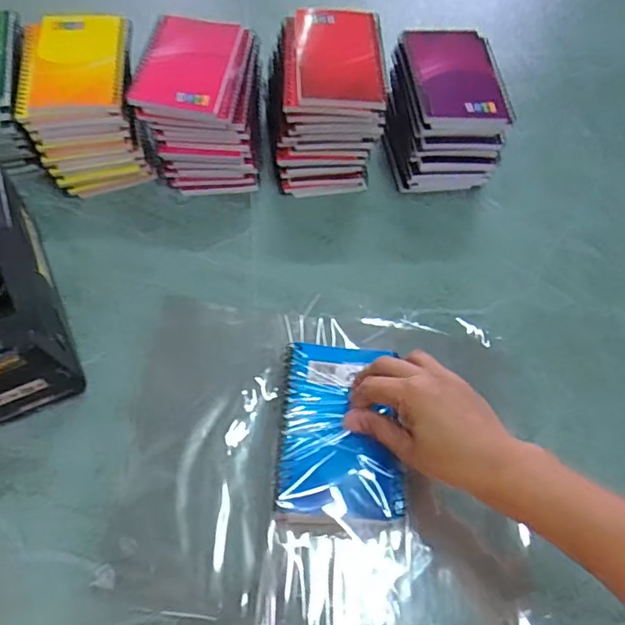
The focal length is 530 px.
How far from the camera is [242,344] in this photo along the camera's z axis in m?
0.487

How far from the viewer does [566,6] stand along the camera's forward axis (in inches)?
31.64

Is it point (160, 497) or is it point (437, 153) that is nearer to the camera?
point (160, 497)

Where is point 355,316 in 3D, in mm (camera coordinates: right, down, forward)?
(41, 4, 510)

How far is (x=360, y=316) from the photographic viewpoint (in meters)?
0.510

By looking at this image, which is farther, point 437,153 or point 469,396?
point 437,153

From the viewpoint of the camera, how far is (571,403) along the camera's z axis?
0.481 metres

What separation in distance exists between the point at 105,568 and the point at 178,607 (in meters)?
0.063

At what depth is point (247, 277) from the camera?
1.722 ft

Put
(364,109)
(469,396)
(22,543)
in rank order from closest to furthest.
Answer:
(469,396) < (22,543) < (364,109)

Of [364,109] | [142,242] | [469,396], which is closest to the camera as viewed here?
[469,396]

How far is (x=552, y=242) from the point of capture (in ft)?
1.834

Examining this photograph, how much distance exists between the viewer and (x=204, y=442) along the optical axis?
1.453 feet

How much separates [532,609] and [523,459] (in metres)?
0.161

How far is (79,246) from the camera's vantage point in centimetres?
53.0

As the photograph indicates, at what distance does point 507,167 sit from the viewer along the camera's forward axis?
2.008 feet

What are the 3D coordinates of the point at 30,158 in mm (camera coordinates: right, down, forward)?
(-289, -157, 546)

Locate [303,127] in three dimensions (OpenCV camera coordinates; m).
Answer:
(-0.009, -0.179, 0.516)

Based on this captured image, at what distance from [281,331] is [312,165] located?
0.193 m

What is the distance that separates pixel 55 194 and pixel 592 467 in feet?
1.899

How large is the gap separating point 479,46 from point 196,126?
12.20 inches

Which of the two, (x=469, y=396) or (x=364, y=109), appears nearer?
(x=469, y=396)

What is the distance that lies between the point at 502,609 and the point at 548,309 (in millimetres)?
273
